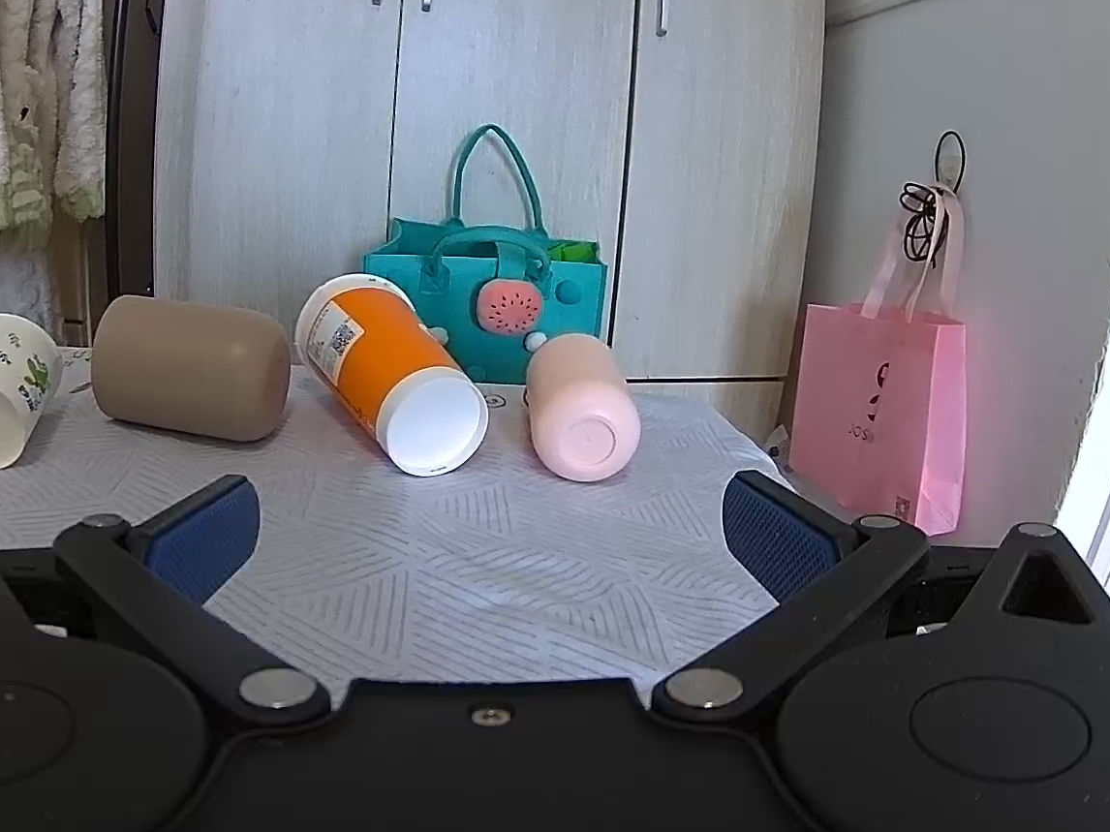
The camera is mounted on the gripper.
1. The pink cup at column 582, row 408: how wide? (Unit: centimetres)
5.7 cm
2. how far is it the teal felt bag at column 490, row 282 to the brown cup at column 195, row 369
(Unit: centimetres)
51.8 cm
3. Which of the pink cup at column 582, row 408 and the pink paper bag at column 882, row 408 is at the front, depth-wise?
the pink cup
